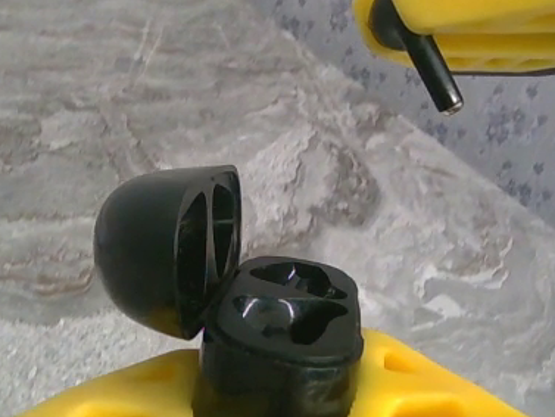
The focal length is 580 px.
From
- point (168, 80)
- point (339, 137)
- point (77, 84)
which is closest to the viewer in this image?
point (77, 84)

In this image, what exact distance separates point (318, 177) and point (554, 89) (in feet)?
1.004

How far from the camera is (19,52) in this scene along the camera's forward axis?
1.356 feet

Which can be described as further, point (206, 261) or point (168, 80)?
point (168, 80)

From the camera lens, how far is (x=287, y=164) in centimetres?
46.4

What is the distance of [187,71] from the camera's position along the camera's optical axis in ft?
1.633

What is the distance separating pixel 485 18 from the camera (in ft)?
0.342

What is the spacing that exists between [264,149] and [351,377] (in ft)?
1.319

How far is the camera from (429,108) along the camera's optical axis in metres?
0.685

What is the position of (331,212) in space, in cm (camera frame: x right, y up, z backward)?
(4.1, -0.3, -44.5)

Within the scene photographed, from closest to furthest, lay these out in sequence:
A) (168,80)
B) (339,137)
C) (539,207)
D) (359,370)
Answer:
(359,370) < (168,80) < (339,137) < (539,207)

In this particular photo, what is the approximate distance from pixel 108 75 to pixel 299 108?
18.2cm

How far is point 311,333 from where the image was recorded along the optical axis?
0.078 metres

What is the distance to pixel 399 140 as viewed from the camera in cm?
58.1

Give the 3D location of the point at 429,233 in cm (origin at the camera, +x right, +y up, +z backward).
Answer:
(12.4, -2.0, -48.3)

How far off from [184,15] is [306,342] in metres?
0.550

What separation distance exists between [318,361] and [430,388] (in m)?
0.016

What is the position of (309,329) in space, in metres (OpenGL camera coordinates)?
(0.004, -0.016, -0.078)

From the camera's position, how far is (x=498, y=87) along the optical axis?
0.635 meters

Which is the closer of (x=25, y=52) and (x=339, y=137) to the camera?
(x=25, y=52)

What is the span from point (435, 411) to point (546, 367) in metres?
0.407

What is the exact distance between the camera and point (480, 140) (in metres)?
0.667

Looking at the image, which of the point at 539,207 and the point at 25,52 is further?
the point at 539,207
